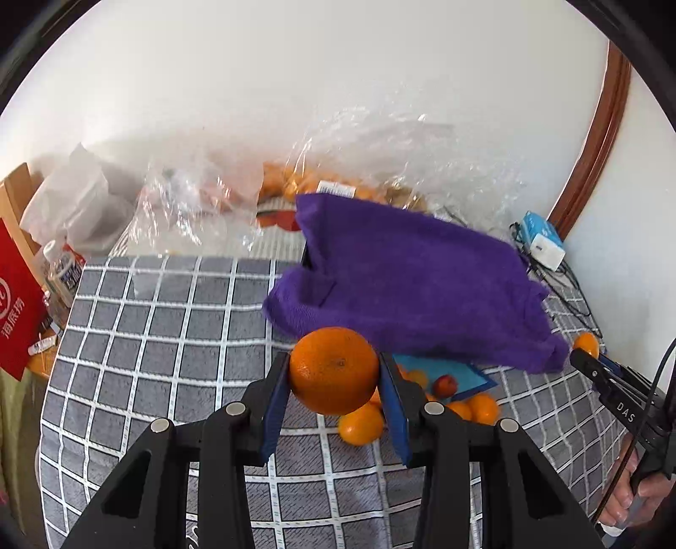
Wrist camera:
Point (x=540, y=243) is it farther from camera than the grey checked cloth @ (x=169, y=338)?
yes

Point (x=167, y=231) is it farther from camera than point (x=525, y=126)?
no

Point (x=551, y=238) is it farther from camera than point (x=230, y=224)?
yes

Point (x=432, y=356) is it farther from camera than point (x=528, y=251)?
no

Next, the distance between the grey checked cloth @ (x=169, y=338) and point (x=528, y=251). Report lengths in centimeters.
62 cm

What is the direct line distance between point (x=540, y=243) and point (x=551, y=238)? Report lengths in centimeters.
4 cm

